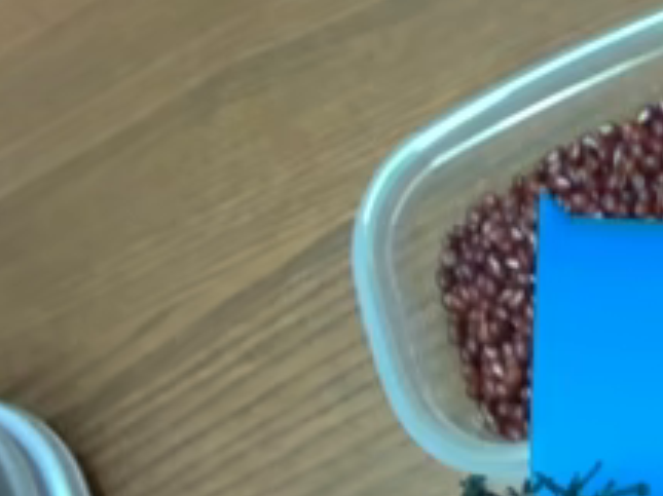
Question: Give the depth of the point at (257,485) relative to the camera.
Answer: Estimated at 39.1 cm.

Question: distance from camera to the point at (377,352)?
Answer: It's about 29.8 cm away.

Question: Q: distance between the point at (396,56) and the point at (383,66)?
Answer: approx 0.7 cm

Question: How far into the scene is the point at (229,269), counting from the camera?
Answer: Roughly 43.1 cm.

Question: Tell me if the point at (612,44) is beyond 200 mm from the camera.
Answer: yes

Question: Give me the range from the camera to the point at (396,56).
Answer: Looks like 42.6 cm.

